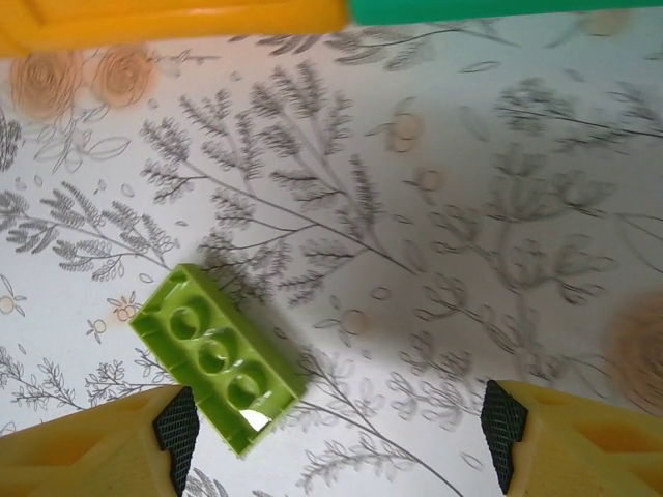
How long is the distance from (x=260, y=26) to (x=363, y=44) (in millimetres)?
39

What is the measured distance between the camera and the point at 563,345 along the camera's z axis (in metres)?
0.125

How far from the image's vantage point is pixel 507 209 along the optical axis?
130 millimetres

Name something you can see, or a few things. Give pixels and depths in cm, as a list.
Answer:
- table (466,207): 13.3 cm
- lone lime brick (218,357): 14.7 cm

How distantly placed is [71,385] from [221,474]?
0.077 meters

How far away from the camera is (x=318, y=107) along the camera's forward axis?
14.6cm

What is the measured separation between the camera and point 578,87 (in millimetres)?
125

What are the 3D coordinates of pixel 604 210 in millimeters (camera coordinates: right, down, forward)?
(83, -11, 123)

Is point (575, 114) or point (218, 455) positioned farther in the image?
point (218, 455)

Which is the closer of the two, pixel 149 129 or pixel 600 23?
pixel 600 23

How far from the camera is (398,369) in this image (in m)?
0.137

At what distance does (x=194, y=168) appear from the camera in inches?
6.22

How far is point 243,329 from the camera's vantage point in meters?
0.142

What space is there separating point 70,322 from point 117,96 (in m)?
0.098

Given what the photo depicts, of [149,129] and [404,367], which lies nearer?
[404,367]

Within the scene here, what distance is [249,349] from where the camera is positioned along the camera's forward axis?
145 mm

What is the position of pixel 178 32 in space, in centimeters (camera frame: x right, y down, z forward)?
(-5.0, -6.9, 12.9)

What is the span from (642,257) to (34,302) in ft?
0.766
